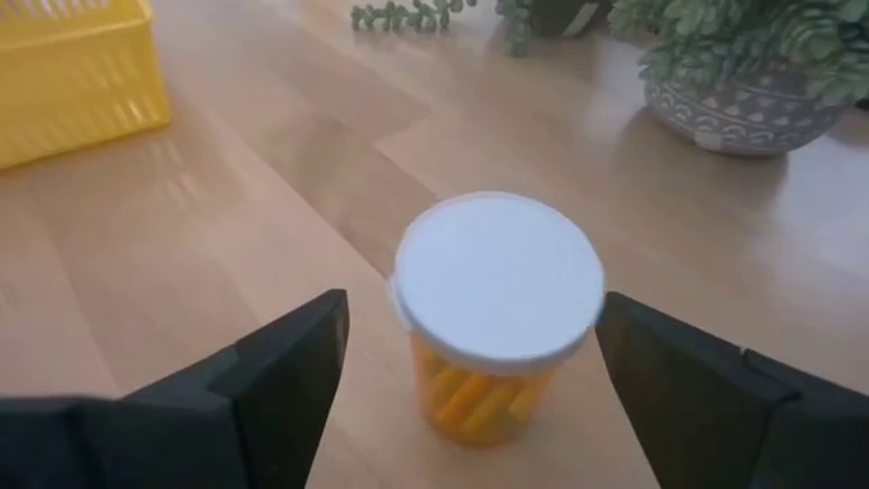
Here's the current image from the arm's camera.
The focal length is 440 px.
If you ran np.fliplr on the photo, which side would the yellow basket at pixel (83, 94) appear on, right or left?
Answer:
right
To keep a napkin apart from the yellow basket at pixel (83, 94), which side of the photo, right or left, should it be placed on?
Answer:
right
